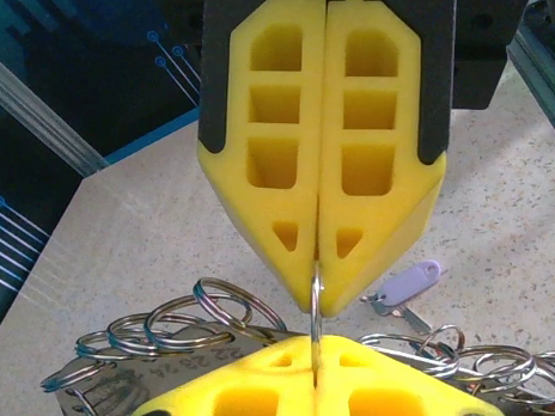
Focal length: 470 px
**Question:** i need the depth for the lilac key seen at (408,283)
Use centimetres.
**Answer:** About 32.9 centimeters

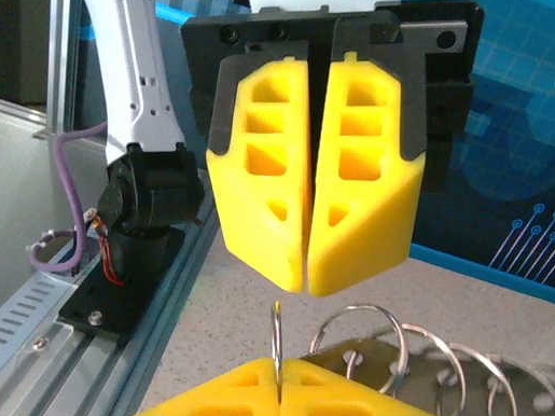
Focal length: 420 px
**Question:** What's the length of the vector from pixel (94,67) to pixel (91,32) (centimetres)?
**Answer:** About 5.2 centimeters

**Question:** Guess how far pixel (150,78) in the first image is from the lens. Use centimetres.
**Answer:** About 78.8 centimeters

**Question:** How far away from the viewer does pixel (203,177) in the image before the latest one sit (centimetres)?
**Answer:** About 61.2 centimeters

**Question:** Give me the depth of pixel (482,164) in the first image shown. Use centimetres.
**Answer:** About 36.1 centimeters

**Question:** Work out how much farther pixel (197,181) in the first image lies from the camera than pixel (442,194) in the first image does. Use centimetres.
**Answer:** About 25.0 centimeters

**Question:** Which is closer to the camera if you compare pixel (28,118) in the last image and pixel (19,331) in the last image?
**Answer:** Pixel (19,331) in the last image

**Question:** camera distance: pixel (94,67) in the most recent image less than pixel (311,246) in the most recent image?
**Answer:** No

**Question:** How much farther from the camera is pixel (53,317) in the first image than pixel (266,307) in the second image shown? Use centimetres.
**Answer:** 10.3 centimeters

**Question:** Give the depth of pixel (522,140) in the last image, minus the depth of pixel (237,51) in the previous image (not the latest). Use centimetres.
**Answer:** 58.5 centimeters

